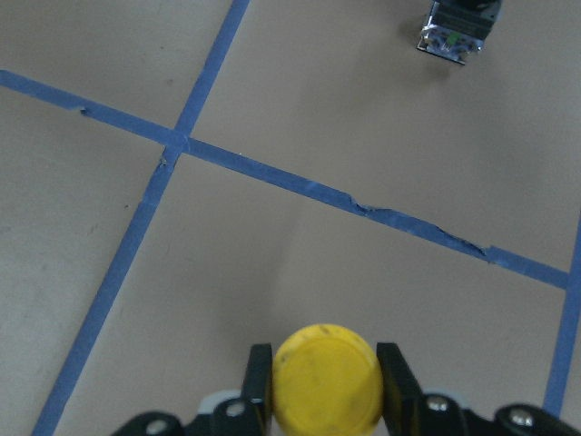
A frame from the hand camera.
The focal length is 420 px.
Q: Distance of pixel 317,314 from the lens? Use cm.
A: 22.3cm
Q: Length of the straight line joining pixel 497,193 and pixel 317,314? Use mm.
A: 124mm
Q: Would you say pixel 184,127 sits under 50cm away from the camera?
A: Yes
